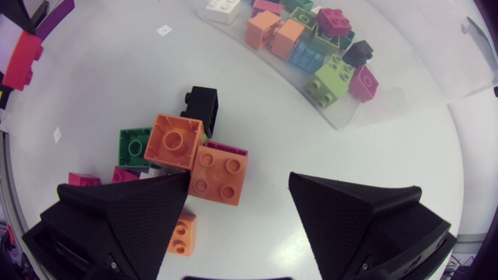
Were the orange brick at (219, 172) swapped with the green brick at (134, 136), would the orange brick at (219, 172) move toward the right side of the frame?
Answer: No.
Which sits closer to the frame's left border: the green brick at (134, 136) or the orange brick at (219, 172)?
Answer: The green brick.
